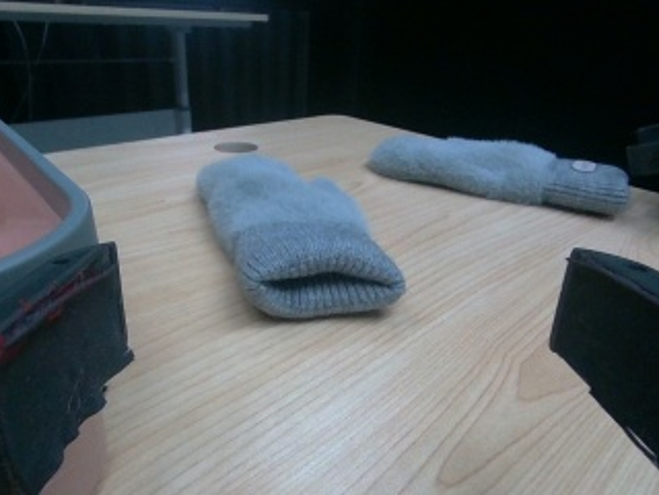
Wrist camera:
<question>What's the distance to pixel (213, 419) from the camera position? Roughly is fine.</question>
<answer>16 centimetres</answer>
<question>What's the distance to pixel (126, 91) from the camera position? Roughly is fine.</question>
<answer>168 centimetres</answer>
<question>What's the distance to pixel (344, 417) from the camera position? Roughly is fine.</question>
<answer>17 centimetres</answer>
<question>What's the distance to pixel (620, 378) from the camera position? Roughly is fine.</question>
<answer>8 centimetres</answer>
<question>What's the distance to pixel (198, 436) from the camera position? Roughly is fine.</question>
<answer>16 centimetres</answer>
<question>What's the distance to pixel (645, 312) from the camera position? Roughly is fine.</question>
<answer>8 centimetres</answer>
<question>How far from the camera would you say pixel (400, 430) is? Roughly is fine.</question>
<answer>17 centimetres</answer>
<question>Please determine how far apart pixel (344, 417) and pixel (645, 312) are. Roughly is fine.</question>
<answer>12 centimetres</answer>
